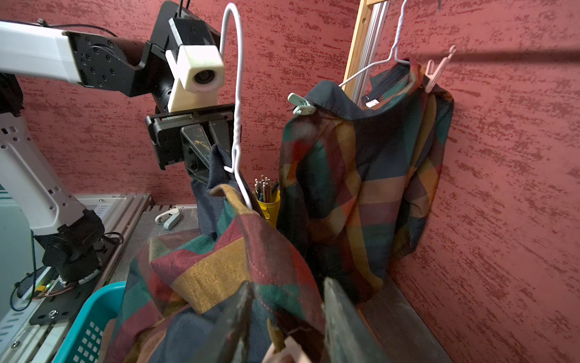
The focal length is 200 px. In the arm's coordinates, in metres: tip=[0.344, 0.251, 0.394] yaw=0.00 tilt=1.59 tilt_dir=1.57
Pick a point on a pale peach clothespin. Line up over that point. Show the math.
Pale peach clothespin: pixel (433, 76)
Going straight down, the gripper lands at: (282, 317)
Gap right in the picture ≈ 0.251 m
Gap up in the picture ≈ 0.347 m
Picture right, in the arm's axes = (cos(yaw), sin(yaw)) = (cos(0.00), sin(0.00)) = (1.000, 0.000)
Picture up, in the arm's axes = (-sin(yaw), cos(yaw)) = (0.000, 1.000)
Move = gap right · picture right + gap up · picture up = 0.251 · (1.000, 0.000) + 0.347 · (0.000, 1.000) = (0.251, 0.347) m
New position = tip + move = (0.344, 0.251) + (0.251, 0.347) = (0.595, 0.598) m
Distance to move = √(0.251² + 0.347²) = 0.428 m
Lined up already (within 0.02 m)? 0.428 ≥ 0.02, so no
